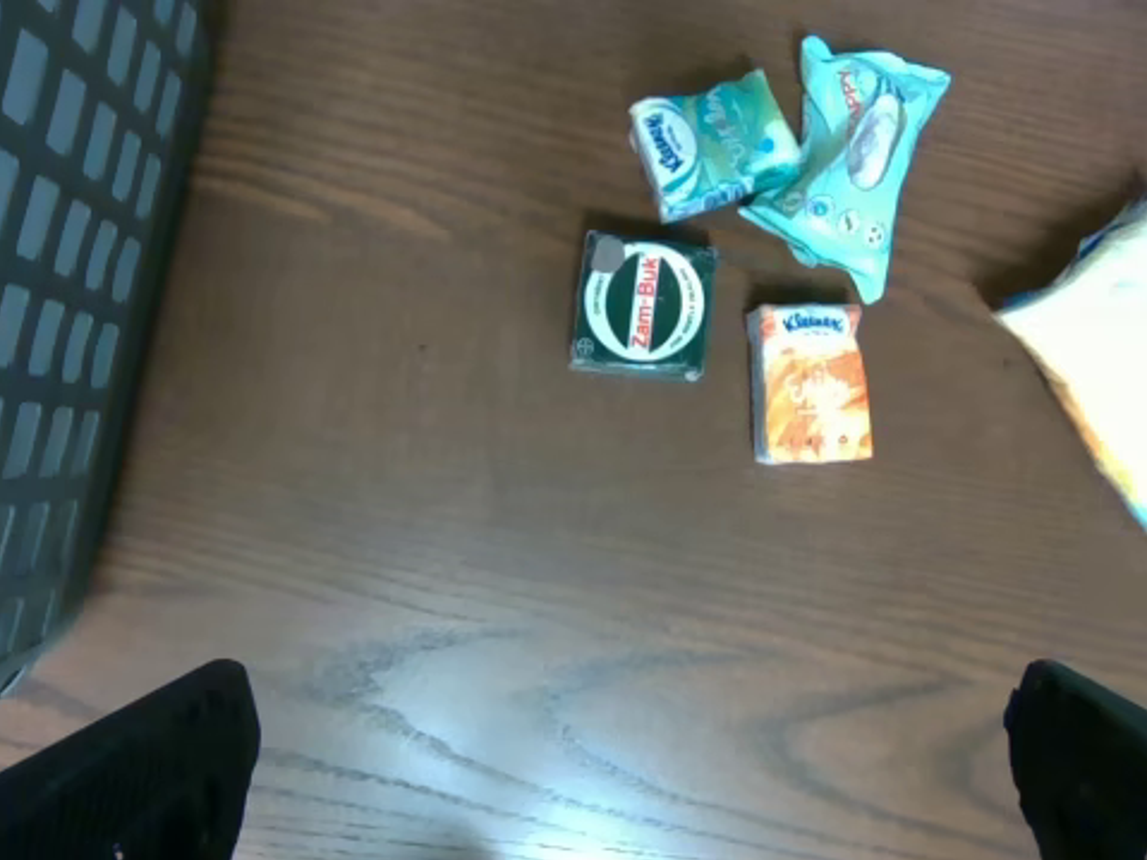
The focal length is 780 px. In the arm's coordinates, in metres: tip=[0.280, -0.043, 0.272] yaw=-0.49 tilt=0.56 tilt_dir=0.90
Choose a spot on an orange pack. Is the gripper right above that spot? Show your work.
Orange pack: pixel (808, 367)
Where the gripper would land: (558, 557)
Gap right in the picture ≈ 0.111 m
Gap up in the picture ≈ 0.089 m
Picture right, in the arm's axes = (cos(yaw), sin(yaw)) = (cos(-0.49), sin(-0.49)) = (0.882, -0.471)
Picture up, in the arm's axes = (-sin(yaw), cos(yaw)) = (0.471, 0.882)
Move = gap right × picture right + gap up × picture up = 0.111 × (0.882, -0.471) + 0.089 × (0.471, 0.882) = (0.140, 0.026) m
Goal = tip + move = (0.280, -0.043) + (0.140, 0.026) = (0.420, -0.017) m
Length of the move = √(0.140² + 0.026²) = 0.142 m
Lined up (within 0.02 m)? 0.142 ≥ 0.02, so no
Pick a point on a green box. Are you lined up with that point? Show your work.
Green box: pixel (645, 283)
Where the gripper would land: (558, 557)
Gap right in the picture ≈ 0.037 m
Gap up in the picture ≈ 0.128 m
Picture right, in the arm's axes = (cos(yaw), sin(yaw)) = (cos(-0.49), sin(-0.49)) = (0.882, -0.471)
Picture up, in the arm's axes = (-sin(yaw), cos(yaw)) = (0.471, 0.882)
Move = gap right × picture right + gap up × picture up = 0.037 × (0.882, -0.471) + 0.128 × (0.471, 0.882) = (0.093, 0.095) m
Goal = tip + move = (0.280, -0.043) + (0.093, 0.095) = (0.373, 0.052) m
Length of the move = √(0.093² + 0.095²) = 0.133 m
Lined up (within 0.02 m)? 0.133 ≥ 0.02, so no
